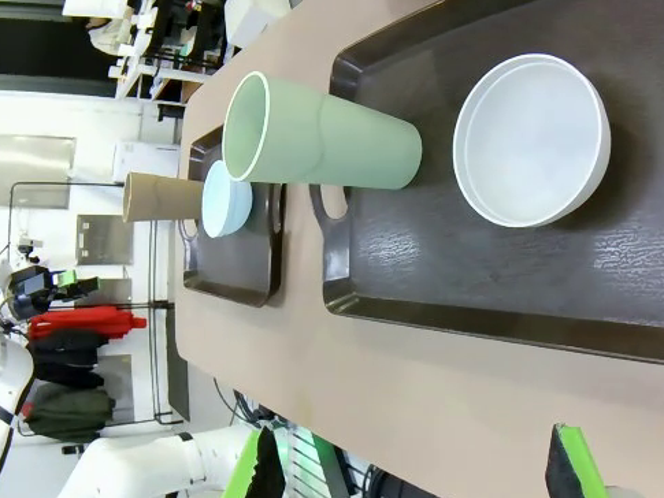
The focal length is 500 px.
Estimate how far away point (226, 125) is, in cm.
37.9
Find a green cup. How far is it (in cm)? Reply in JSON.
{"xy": [334, 138], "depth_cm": 36.2}
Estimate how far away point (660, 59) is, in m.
0.269
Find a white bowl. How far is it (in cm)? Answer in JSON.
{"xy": [531, 138], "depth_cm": 33.4}
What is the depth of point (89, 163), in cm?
327.1
